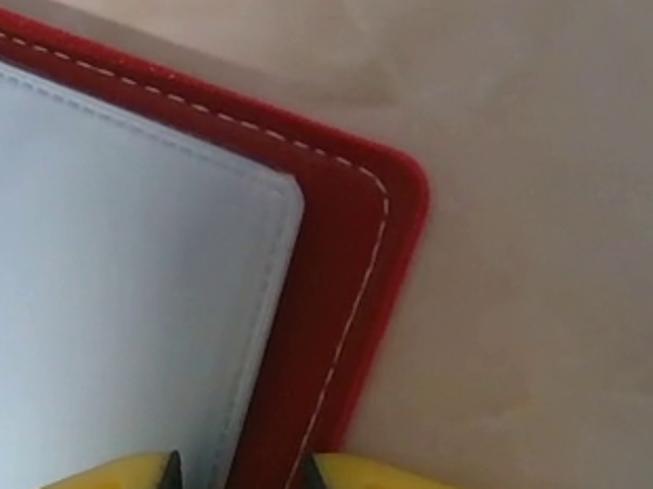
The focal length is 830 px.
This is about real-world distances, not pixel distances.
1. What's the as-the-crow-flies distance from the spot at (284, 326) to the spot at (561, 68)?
4.0 cm.
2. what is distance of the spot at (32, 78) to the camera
9.7 cm.
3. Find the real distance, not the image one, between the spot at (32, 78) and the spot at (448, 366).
5.9 cm.
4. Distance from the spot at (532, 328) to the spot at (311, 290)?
2.3 cm.
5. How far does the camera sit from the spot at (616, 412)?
8.8 cm.
